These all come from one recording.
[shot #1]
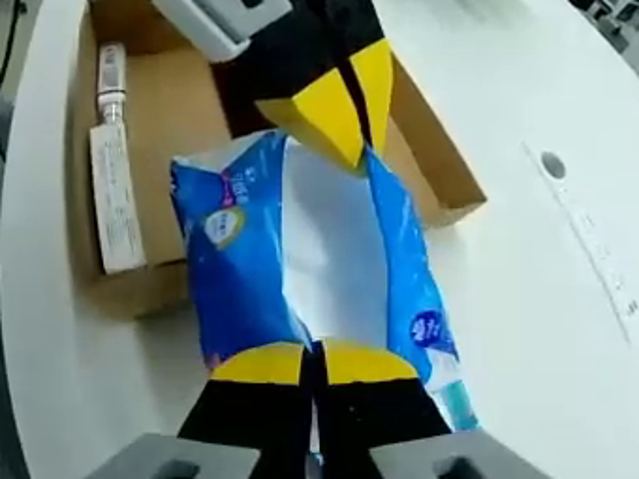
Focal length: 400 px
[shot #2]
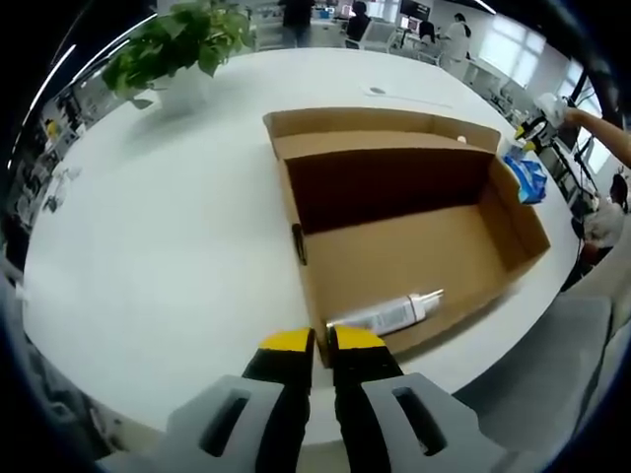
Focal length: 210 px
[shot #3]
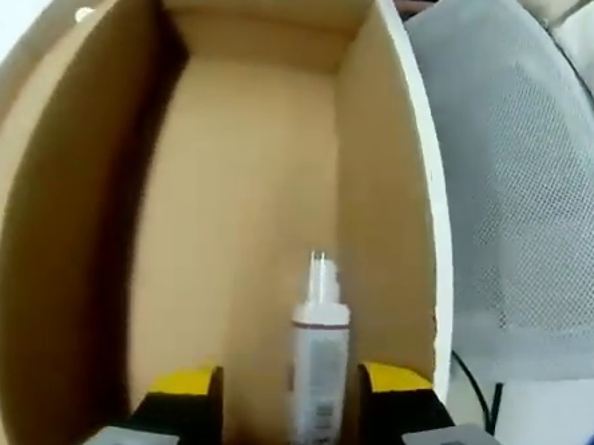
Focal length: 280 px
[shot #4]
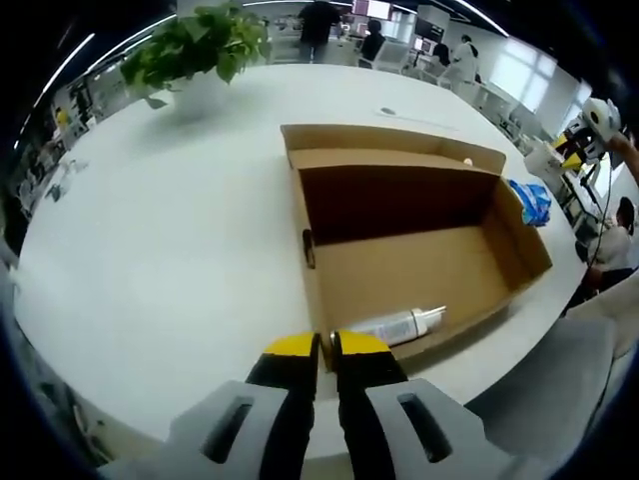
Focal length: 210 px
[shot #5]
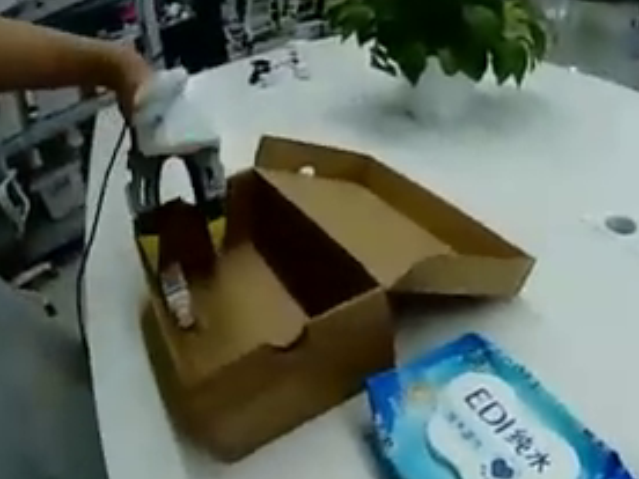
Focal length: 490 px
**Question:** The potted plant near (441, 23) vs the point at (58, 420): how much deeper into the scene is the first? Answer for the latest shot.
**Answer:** 31.8 cm.

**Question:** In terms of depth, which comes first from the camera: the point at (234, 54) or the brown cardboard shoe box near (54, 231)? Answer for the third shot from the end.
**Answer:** The brown cardboard shoe box near (54, 231).

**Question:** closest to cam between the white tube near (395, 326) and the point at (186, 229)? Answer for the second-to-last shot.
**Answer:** The white tube near (395, 326).

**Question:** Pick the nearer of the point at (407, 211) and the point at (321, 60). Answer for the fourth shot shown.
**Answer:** The point at (407, 211).

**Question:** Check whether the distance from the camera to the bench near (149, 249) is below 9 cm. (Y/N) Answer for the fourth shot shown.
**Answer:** N.

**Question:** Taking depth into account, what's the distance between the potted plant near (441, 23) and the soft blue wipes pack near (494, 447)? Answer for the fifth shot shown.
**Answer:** 67.5 cm.

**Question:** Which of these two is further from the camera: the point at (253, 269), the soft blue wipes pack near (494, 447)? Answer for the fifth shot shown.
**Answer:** The point at (253, 269).

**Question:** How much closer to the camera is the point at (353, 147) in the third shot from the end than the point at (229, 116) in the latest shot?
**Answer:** 94.5 cm.

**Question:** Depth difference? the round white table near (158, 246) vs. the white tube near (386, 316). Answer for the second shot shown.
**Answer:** 4.6 cm.

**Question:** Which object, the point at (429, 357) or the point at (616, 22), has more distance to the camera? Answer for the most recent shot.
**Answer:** The point at (616, 22).

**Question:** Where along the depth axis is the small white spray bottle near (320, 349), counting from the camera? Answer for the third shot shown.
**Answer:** 12.9 cm.

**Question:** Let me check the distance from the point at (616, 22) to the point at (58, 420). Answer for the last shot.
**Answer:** 582.4 cm.

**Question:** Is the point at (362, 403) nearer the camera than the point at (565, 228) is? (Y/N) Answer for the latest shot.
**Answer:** Y.

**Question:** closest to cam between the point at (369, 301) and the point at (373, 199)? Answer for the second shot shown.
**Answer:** The point at (369, 301).

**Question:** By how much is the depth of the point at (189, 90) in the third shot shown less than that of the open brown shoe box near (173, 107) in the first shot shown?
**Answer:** 16.5 cm.

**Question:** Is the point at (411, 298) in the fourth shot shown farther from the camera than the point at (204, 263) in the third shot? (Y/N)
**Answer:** Y.

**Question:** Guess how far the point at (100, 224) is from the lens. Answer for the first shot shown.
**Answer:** 22.4 cm.

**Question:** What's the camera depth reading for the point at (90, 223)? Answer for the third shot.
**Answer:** 11.7 cm.

